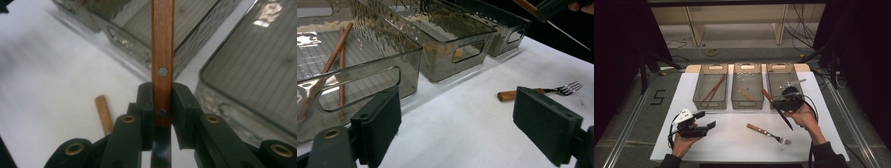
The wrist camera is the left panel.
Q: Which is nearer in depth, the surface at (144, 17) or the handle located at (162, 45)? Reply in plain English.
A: Of the surface at (144, 17) and the handle located at (162, 45), nearest the camera position is the handle located at (162, 45).
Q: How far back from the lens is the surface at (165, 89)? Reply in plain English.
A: The scene depth at the surface at (165, 89) is 8.5 centimeters.
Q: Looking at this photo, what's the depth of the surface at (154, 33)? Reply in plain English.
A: In camera coordinates, the surface at (154, 33) has a depth of 8.4 centimeters.
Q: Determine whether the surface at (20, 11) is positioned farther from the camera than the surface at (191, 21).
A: Yes
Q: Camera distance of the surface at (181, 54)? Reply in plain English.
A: Relative to the camera, the surface at (181, 54) sits at a depth of 18.7 centimeters.
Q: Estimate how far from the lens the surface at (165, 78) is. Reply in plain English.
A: The surface at (165, 78) has a depth from the camera of 8.4 centimeters.
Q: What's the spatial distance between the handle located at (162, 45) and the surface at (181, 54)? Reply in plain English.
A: The direct distance between the handle located at (162, 45) and the surface at (181, 54) works out to 11.0 centimeters.
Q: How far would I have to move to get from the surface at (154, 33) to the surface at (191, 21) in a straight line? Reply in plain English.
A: The vector from the surface at (154, 33) to the surface at (191, 21) has a length of 21.8 centimeters.
